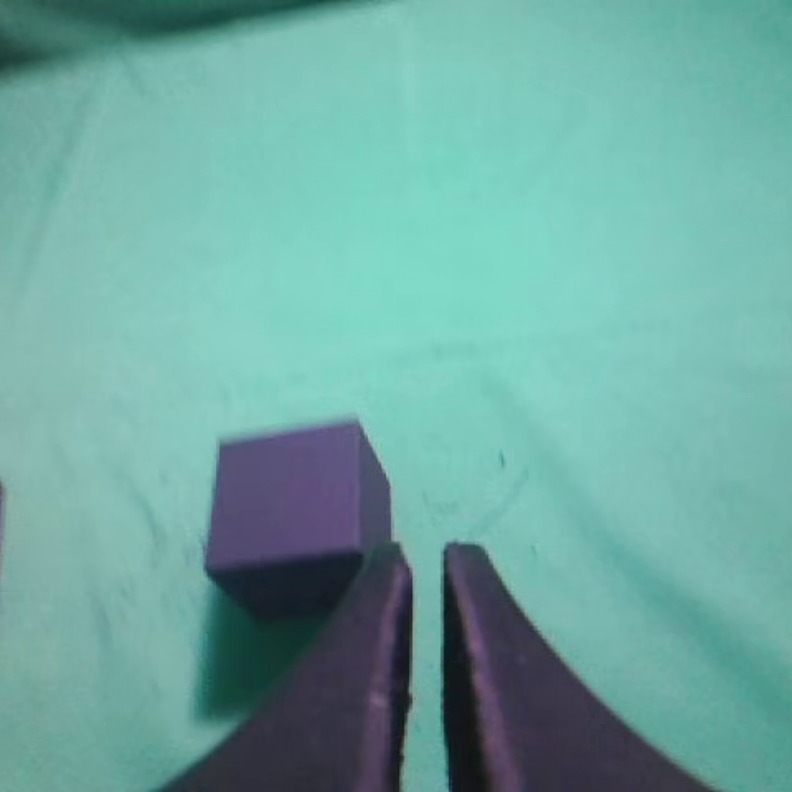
(1) Can you see if the purple cube block near x=281, y=515 is left of the fingertips?
Solution: Yes
(2) What depth would a depth sensor at the camera report for the purple cube block near x=281, y=515? Round it. Say it as you would aloud.
Solution: Eleven inches
